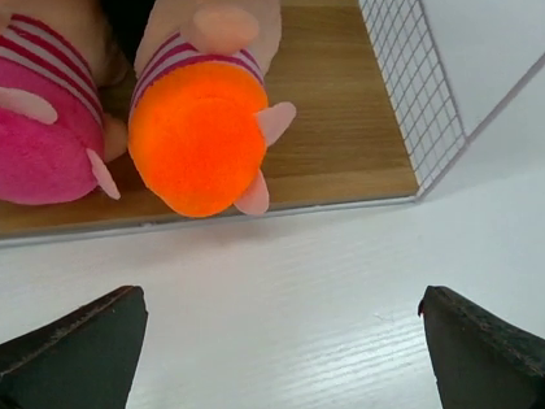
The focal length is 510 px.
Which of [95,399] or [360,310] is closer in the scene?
[95,399]

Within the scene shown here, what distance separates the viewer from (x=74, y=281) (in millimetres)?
299

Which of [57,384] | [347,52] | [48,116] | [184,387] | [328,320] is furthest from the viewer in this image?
[347,52]

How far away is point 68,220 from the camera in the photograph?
303 mm

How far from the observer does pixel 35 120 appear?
9.00 inches

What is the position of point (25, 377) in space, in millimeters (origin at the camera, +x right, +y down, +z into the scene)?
(-42, 30, 87)

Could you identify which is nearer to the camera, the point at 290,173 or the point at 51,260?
the point at 51,260

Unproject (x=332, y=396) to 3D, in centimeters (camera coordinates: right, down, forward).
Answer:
(3.6, 11.4, 29.2)

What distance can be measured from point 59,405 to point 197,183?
16.1 cm

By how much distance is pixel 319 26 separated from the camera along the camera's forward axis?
404mm

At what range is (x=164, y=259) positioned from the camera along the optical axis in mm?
314

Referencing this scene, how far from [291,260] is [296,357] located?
62 mm

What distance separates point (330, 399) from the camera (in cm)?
29.1

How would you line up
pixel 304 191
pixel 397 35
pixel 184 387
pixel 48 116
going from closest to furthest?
pixel 48 116
pixel 184 387
pixel 304 191
pixel 397 35

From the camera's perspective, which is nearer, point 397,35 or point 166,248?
point 166,248

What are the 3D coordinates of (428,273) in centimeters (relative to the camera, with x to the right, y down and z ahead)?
(10.7, 4.7, 33.8)

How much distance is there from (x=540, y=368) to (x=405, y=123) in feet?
1.08

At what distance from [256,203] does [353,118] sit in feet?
0.42

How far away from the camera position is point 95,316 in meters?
0.12

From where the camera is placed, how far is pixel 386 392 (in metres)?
0.30

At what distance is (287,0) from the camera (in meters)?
0.41

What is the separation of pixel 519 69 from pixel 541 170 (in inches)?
4.07
